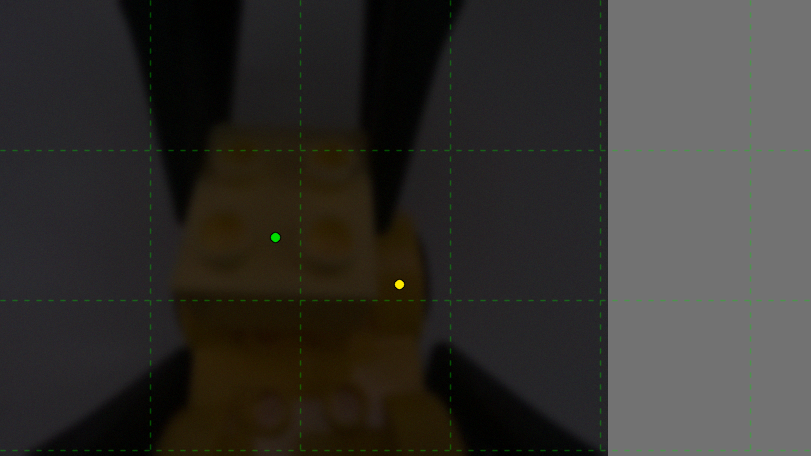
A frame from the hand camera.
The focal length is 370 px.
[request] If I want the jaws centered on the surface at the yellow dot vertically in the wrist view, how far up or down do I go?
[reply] Up by 2.6 cm
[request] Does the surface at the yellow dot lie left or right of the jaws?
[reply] Right
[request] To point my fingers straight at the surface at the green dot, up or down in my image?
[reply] Up
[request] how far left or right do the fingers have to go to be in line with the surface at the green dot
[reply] Left by 0.7 cm
